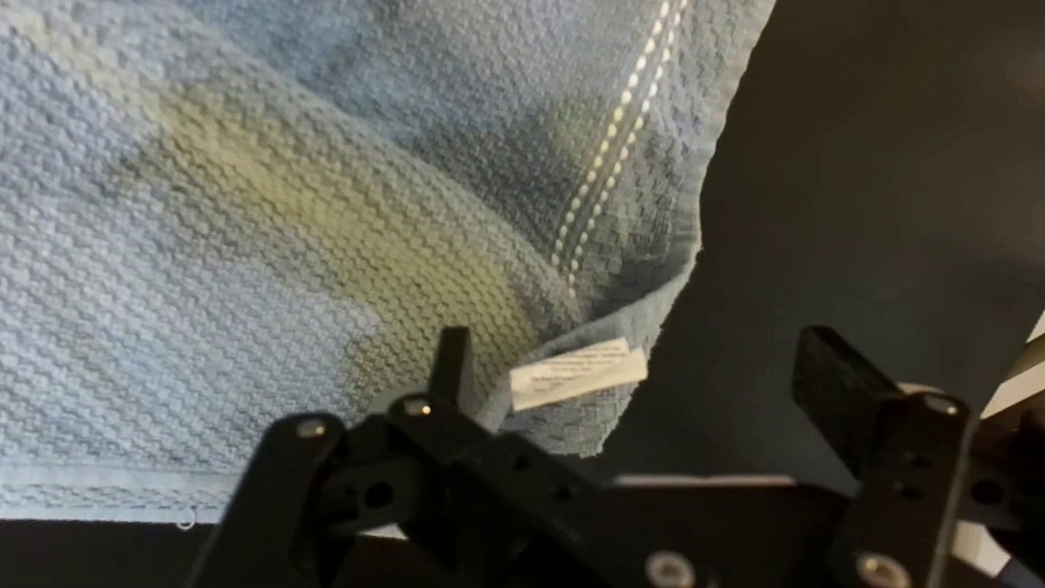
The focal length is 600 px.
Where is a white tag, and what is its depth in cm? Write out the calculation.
Position in the image: (600, 366)
Endpoints: (572, 352), (582, 393)
Span in pixels = √((582 − 572)² + (393 − 352)²) = 42 px
Actual span ≈ 1.5 cm
Distance = focal length × actual span ÷ span in pixels = 600 × 1.5 ÷ 42 = 21.4 cm
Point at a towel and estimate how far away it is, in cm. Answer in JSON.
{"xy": [317, 178], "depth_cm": 16.7}
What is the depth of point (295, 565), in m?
0.078
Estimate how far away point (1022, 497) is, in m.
0.112
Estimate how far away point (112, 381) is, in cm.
16.5
